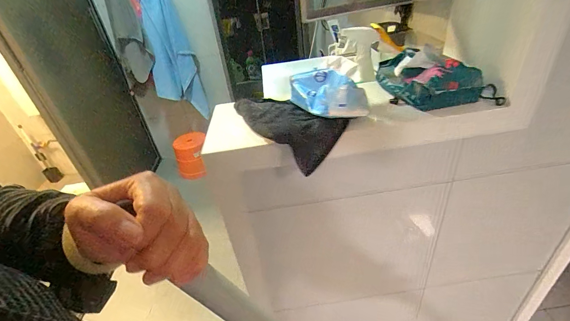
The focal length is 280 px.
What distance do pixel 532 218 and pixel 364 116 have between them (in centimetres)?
56.0

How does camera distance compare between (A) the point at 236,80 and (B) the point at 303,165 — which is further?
(A) the point at 236,80

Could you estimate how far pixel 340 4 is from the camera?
97.3cm

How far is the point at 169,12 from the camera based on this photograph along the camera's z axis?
170.6 cm

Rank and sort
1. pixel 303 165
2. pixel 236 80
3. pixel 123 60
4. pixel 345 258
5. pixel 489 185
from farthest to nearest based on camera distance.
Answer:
pixel 236 80 > pixel 123 60 > pixel 345 258 > pixel 489 185 > pixel 303 165

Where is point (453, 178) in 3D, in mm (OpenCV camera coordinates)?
(354, 37, 594)

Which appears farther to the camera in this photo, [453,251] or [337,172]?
[453,251]

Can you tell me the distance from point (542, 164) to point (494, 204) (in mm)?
129

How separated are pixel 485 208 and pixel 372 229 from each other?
0.274 meters

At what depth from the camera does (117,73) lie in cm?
190.2

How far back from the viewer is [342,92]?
47.3cm

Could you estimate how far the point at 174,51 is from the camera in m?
1.841

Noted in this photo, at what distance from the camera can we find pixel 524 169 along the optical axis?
61.7 cm

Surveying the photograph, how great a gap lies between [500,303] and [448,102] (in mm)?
757

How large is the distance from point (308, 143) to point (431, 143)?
0.233 metres

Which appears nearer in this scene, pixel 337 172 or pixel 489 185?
pixel 337 172

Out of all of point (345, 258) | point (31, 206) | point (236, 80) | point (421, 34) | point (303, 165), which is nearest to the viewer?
point (31, 206)

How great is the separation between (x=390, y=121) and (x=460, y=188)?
0.832 ft

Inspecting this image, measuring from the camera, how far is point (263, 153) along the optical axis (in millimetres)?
509

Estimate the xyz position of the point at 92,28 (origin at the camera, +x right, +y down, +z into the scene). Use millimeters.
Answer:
(-1215, -832, 1782)

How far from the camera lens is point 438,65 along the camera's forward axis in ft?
1.717

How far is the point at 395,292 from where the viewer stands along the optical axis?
0.812 m

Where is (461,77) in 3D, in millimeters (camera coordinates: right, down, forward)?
(322, -151, 515)
